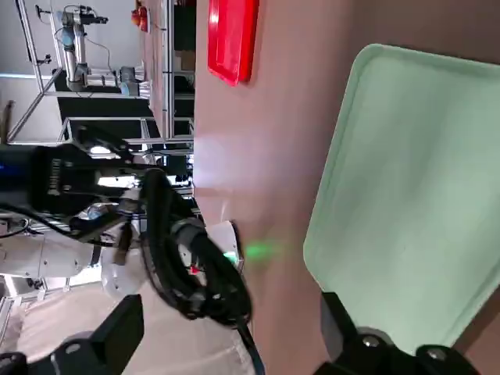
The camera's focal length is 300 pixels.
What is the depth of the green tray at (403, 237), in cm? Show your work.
Real size ≈ 34.0 cm
Edges: (388, 333), (439, 55)
Size in pixels = √((439 − 388)² + (333 − 55)²) = 283 px
Distance from the camera = focal length × real size / size in pixels = 300 × 34.0 / 283 = 36.0 cm
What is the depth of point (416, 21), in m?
0.330
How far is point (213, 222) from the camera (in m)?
1.260
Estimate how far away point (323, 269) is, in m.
0.534
